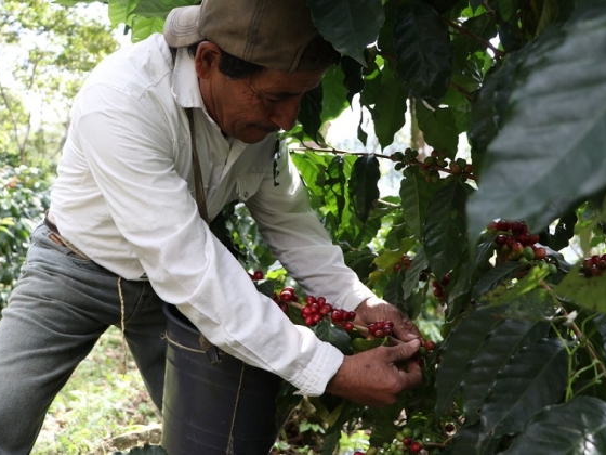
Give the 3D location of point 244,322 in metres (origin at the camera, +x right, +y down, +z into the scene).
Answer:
(-0.12, 0.20, 1.57)

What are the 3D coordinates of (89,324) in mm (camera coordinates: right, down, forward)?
(-612, 278, 2182)

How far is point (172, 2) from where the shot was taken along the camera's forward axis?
205cm

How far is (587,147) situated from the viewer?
1.72 ft

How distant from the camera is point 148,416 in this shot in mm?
3985

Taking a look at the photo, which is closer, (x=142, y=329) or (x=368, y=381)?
(x=368, y=381)

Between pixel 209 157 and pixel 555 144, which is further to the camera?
pixel 209 157

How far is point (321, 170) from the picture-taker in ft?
7.62

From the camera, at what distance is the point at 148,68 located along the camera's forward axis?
1831 millimetres

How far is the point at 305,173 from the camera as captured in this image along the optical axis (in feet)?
7.87

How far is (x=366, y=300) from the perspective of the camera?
2.04 metres

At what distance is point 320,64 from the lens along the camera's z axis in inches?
66.1

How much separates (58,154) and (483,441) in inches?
532

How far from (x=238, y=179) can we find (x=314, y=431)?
1.71 m

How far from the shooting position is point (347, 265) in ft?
7.69

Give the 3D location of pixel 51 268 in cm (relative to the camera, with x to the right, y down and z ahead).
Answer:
(-69, 11, 210)

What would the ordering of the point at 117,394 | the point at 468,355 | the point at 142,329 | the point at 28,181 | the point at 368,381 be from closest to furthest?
the point at 468,355 < the point at 368,381 < the point at 142,329 < the point at 117,394 < the point at 28,181

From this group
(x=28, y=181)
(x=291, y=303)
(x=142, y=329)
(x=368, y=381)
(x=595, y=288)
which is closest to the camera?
(x=595, y=288)

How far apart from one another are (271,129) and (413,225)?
42 cm

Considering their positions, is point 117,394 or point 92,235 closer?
point 92,235

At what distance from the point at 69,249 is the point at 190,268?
67 cm

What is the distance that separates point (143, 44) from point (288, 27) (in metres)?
0.47

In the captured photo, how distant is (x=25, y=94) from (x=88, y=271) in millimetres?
10118
